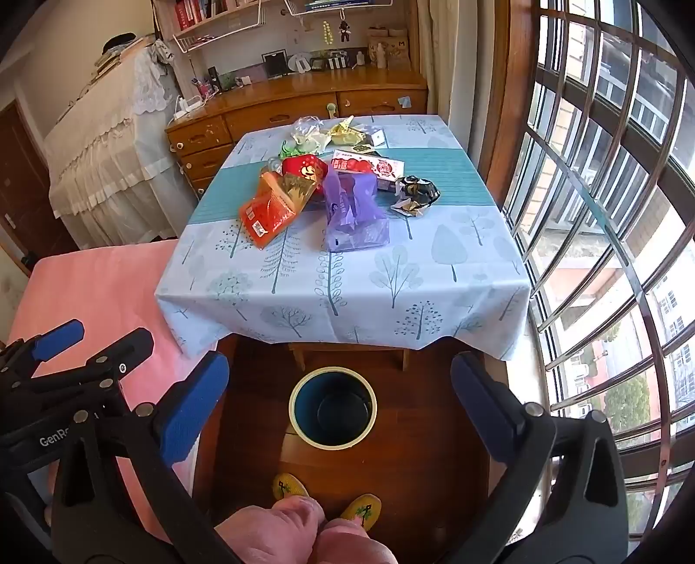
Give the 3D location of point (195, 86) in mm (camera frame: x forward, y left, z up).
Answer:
(1039, 779, 1003)

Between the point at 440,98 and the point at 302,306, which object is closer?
the point at 302,306

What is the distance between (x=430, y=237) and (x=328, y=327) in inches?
8.75

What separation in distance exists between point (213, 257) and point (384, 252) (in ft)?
0.998

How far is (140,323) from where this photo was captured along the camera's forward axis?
0.514 m

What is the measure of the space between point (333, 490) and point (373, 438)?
0.226m

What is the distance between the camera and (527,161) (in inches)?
25.56

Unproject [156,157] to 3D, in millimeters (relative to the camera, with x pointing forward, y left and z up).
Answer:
(1044, 934, 586)

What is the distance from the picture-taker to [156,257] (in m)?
0.649

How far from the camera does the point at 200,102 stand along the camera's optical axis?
1.045 metres

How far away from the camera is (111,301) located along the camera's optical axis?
568mm

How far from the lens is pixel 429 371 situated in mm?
875

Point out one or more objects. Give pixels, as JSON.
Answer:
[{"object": "barred window", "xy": [608, 216]}]

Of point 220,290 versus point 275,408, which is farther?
point 275,408

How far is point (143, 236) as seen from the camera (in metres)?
1.397

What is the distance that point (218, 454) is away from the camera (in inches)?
28.93

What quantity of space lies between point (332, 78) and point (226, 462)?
157.6cm

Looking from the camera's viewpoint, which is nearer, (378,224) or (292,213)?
(378,224)
